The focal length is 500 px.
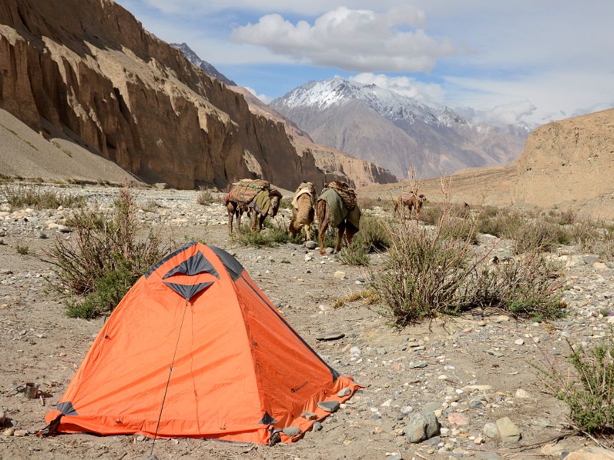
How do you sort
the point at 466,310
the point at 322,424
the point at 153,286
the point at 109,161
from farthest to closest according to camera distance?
1. the point at 109,161
2. the point at 466,310
3. the point at 153,286
4. the point at 322,424

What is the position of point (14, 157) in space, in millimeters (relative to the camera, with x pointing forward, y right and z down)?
(29855, -17060, -4262)

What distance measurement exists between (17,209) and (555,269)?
12943 mm

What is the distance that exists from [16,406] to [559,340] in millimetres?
5412

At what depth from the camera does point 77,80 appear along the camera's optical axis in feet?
133

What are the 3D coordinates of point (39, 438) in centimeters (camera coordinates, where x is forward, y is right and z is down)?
(410, -214, 168)

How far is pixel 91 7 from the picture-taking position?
51516 mm

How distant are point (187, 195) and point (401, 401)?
79.5ft

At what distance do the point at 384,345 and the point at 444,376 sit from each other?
3.68 ft

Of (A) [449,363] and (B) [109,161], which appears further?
(B) [109,161]

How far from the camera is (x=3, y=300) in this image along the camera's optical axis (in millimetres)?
7075

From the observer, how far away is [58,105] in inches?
1558

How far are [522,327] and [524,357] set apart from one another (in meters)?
0.93

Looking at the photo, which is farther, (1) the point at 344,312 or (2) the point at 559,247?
(2) the point at 559,247

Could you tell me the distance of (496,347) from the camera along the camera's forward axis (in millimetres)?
5314

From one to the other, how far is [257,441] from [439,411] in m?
1.52

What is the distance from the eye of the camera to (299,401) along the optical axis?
4679mm

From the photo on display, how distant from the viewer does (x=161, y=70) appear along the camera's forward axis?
5815cm

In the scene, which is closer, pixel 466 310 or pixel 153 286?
pixel 153 286

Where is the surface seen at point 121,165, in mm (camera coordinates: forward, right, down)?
(43312, -15740, -5462)

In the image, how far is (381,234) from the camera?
1163cm

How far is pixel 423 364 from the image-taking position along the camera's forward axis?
5.02 metres

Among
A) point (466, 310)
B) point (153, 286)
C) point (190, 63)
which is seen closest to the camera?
point (153, 286)
